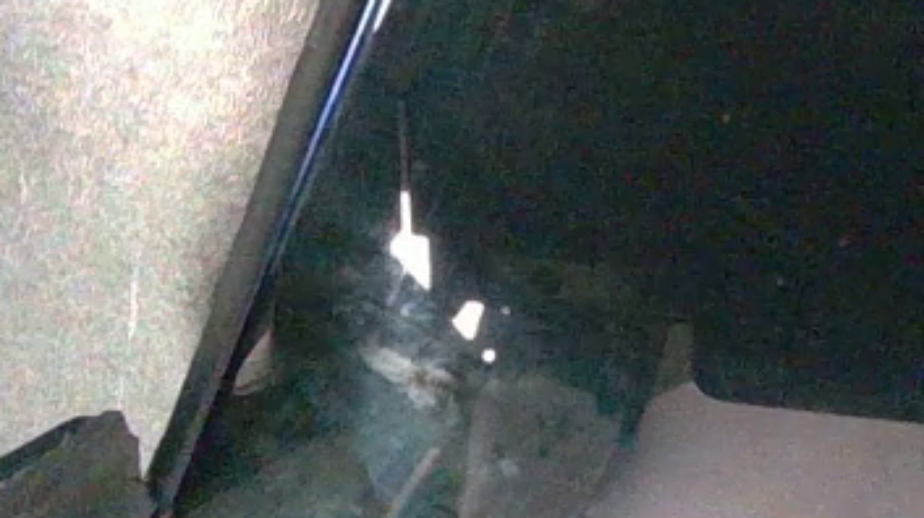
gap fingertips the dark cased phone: 0.030 metres
